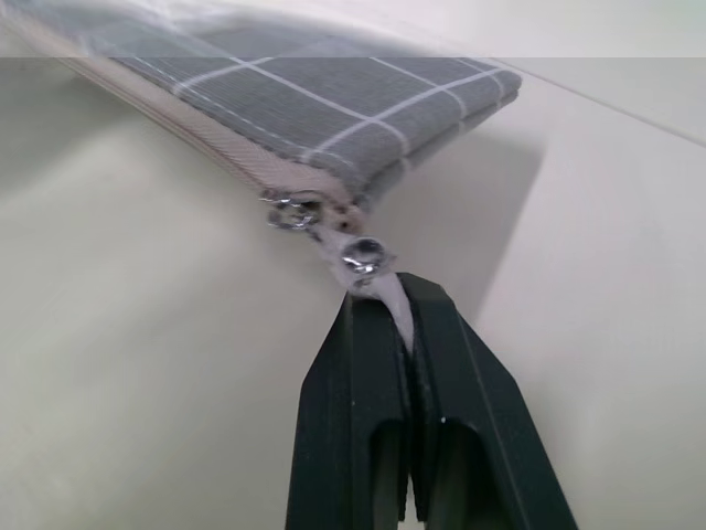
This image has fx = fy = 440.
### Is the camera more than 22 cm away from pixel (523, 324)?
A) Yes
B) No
B

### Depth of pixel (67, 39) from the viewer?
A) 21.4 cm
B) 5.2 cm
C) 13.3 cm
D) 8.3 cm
C

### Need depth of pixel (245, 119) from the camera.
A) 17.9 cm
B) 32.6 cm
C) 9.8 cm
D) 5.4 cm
C

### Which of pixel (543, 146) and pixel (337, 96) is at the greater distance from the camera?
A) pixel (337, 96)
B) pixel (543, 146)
B

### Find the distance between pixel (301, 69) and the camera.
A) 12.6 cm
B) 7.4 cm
A

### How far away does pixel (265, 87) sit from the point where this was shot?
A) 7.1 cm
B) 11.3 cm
B

